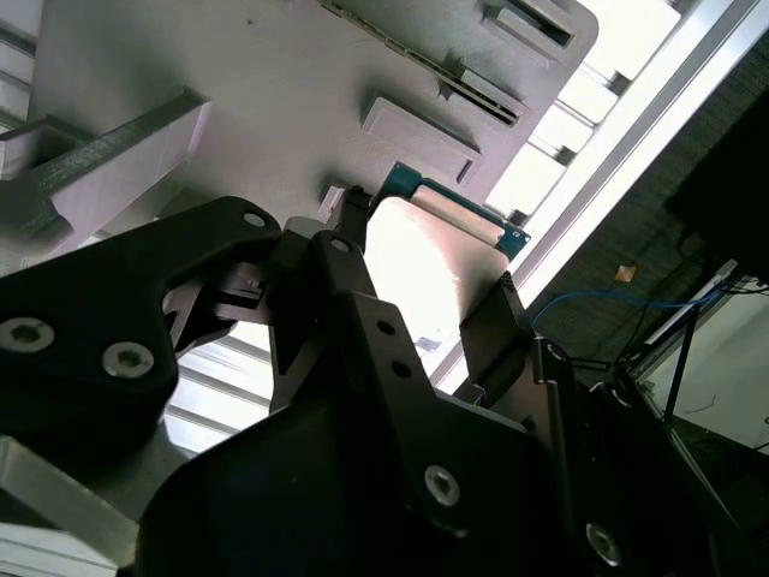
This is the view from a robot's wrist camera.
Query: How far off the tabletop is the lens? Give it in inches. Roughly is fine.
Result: 9 inches
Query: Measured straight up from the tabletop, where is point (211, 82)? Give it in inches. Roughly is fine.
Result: 0 inches
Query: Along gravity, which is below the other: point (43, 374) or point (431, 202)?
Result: point (431, 202)
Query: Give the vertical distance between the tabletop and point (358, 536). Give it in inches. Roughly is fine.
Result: 8 inches
